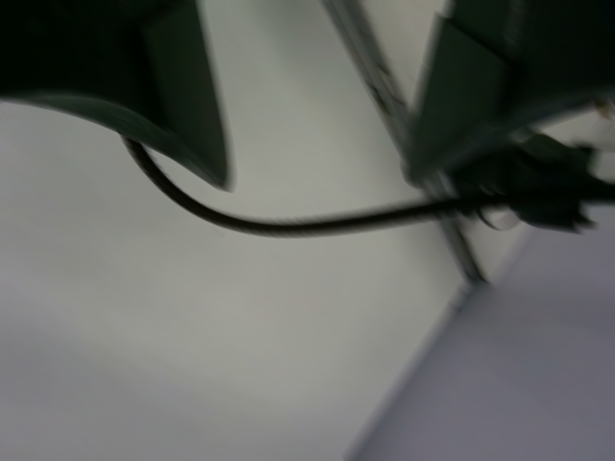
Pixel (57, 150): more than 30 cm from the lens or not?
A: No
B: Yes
A
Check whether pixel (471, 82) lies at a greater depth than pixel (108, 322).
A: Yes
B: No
B
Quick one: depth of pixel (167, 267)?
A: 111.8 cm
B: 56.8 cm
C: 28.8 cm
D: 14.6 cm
C
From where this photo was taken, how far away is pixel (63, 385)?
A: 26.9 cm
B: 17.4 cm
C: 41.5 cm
A
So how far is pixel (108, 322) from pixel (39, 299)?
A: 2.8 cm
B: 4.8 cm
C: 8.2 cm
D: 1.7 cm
B
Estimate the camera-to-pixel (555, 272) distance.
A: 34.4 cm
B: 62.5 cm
B
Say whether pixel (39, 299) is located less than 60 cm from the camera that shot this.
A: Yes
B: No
A
